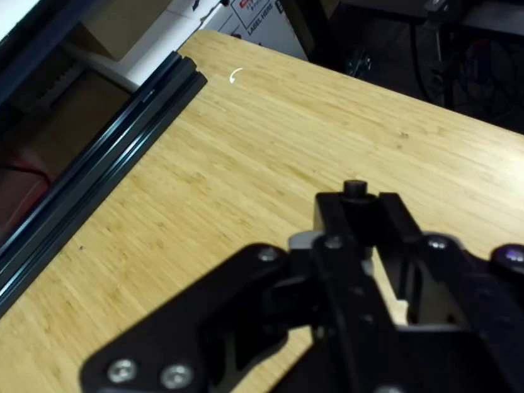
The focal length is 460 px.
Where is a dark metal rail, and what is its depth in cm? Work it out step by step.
Pixel: (63, 210)
Opposite edges: (29, 215), (63, 246)
Apparent size = sqrt((63 - 29)^2 + (246 - 215)^2) = 46 px
True size ≈ 5.5 cm
Distance = focal length * true size / apparent size = 460 * 5.5 / 46 = 55.0 cm
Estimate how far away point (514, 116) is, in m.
1.18
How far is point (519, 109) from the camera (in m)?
1.18
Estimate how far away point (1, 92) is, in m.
0.68
